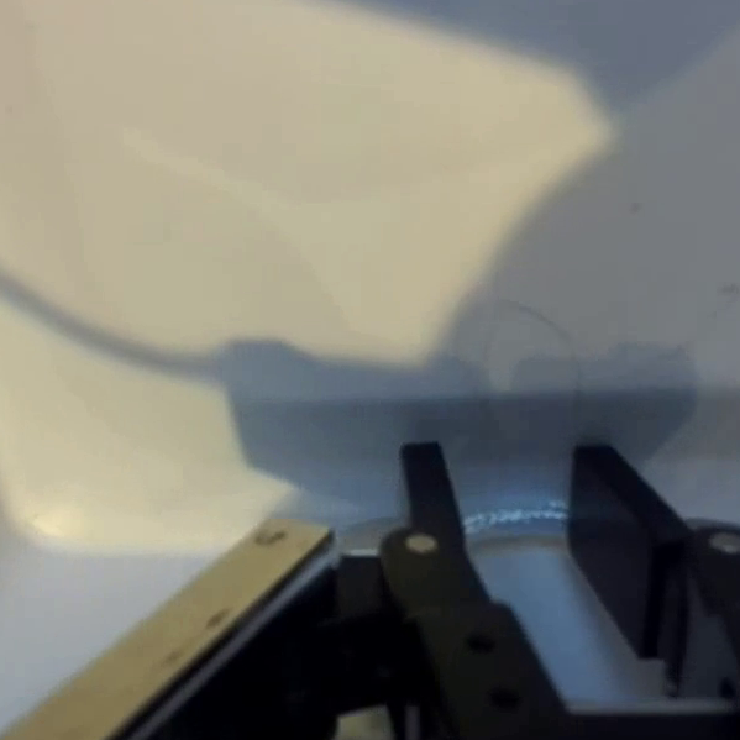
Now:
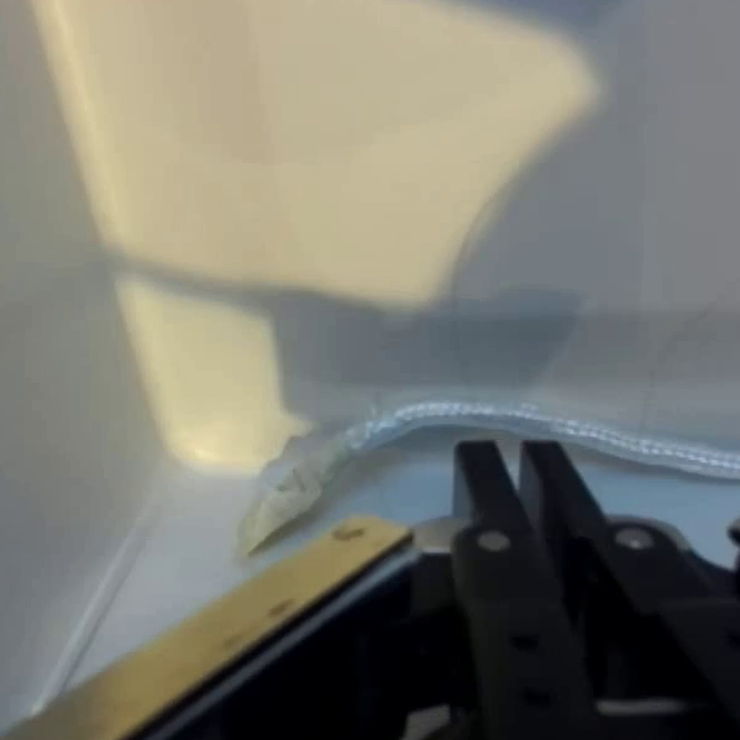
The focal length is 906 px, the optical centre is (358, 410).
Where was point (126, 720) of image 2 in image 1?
on the gripper
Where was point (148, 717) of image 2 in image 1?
on the gripper
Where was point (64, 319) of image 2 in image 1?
out of view
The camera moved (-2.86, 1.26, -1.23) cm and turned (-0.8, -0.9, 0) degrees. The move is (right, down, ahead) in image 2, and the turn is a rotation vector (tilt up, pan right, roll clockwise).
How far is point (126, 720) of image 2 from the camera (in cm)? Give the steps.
In image 1: it moves with the camera, so can't triangulate
Depth ≈ 8.9 cm
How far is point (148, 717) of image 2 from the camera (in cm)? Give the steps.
In image 1: it moves with the camera, so can't triangulate
Depth ≈ 9.0 cm
